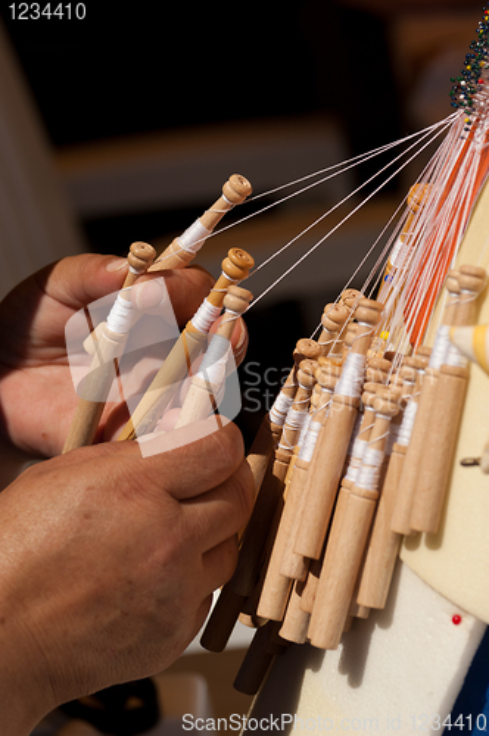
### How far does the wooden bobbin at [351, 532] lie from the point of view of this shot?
30.7 centimetres

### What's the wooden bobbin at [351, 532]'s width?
1.2 centimetres

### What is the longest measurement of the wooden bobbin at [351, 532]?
9.5 centimetres

